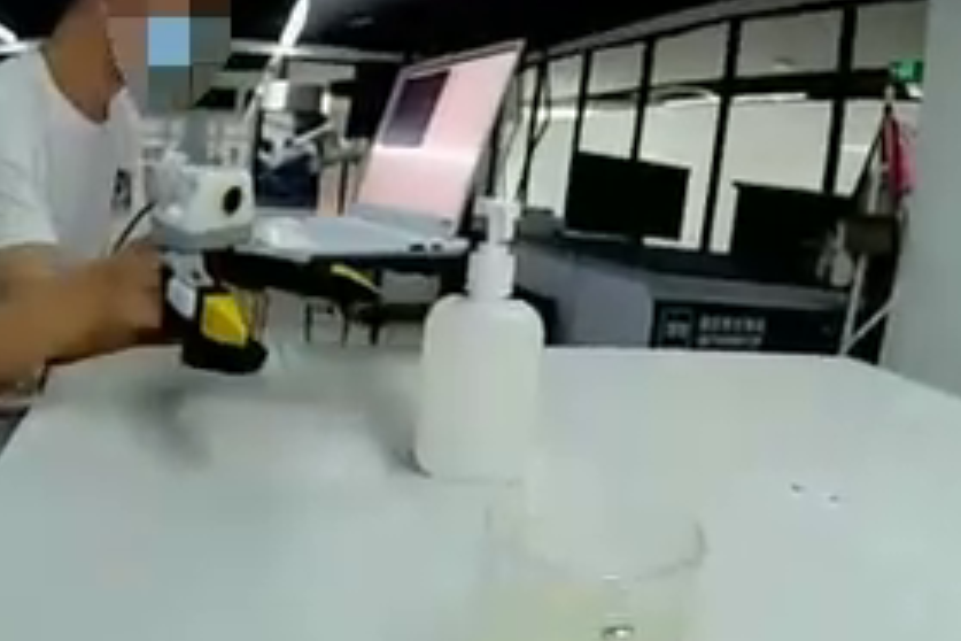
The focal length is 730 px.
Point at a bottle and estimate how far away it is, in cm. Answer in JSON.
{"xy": [473, 394], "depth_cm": 48.2}
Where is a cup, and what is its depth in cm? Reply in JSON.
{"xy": [587, 591], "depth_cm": 22.0}
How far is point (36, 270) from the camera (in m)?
0.567
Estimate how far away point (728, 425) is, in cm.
72.1
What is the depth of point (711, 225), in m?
4.235
